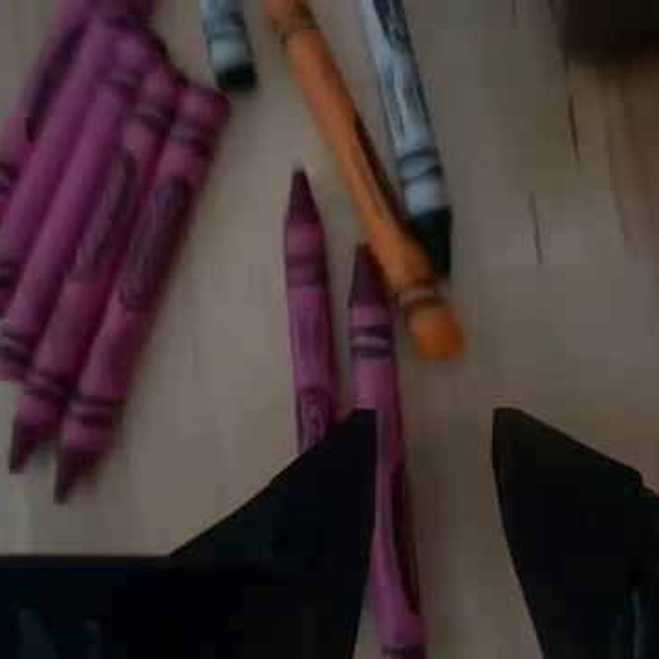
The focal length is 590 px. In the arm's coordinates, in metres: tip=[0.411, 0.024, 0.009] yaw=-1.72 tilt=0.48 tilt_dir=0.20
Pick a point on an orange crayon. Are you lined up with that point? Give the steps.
Orange crayon: at (432, 323)
Where the gripper would land: (452, 435)
Gap right in the picture: about -0.002 m
Gap up in the picture: about 0.022 m
Picture right, in the arm's axes = (cos(yaw), sin(yaw)) = (cos(-1.72), sin(-1.72)) = (-0.149, -0.989)
Picture up, in the arm's axes = (-sin(yaw), cos(yaw)) = (0.989, -0.149)
Move = gap right * picture right + gap up * picture up = -0.002 * (-0.149, -0.989) + 0.022 * (0.989, -0.149) = (0.022, -0.001) m
Goal = tip + move = (0.411, 0.024) + (0.022, -0.001) = (0.433, 0.023) m
Distance to move = sqrt(0.022^2 + (-0.001)^2) = 0.022 m
Lined up (within 0.02 m)? 0.022 >= 0.02, so no
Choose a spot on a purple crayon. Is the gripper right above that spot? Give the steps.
Purple crayon: at (193, 140)
Where the gripper would land: (452, 435)
Gap right in the picture: about -0.051 m
Gap up in the picture: about 0.060 m
Picture right, in the arm's axes = (cos(yaw), sin(yaw)) = (cos(-1.72), sin(-1.72)) = (-0.149, -0.989)
Picture up, in the arm's axes = (-sin(yaw), cos(yaw)) = (0.989, -0.149)
Move = gap right * picture right + gap up * picture up = -0.051 * (-0.149, -0.989) + 0.060 * (0.989, -0.149) = (0.067, 0.041) m
Goal = tip + move = (0.411, 0.024) + (0.067, 0.041) = (0.478, 0.065) m
Distance to move = sqrt(0.067^2 + 0.041^2) = 0.079 m
Lined up (within 0.02 m)? 0.079 >= 0.02, so no
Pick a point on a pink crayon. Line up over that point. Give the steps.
Pink crayon: at (63, 350)
Where the gripper would land: (452, 435)
Gap right in the picture: about -0.080 m
Gap up in the picture: about 0.017 m
Picture right, in the arm's axes = (cos(yaw), sin(yaw)) = (cos(-1.72), sin(-1.72)) = (-0.149, -0.989)
Picture up, in the arm's axes = (-sin(yaw), cos(yaw)) = (0.989, -0.149)
Move = gap right * picture right + gap up * picture up = -0.080 * (-0.149, -0.989) + 0.017 * (0.989, -0.149) = (0.029, 0.077) m
Goal = tip + move = (0.411, 0.024) + (0.029, 0.077) = (0.440, 0.101) m
Distance to move = sqrt(0.029^2 + 0.077^2) = 0.082 m
Lined up already (within 0.02 m)? 0.082 >= 0.02, so no
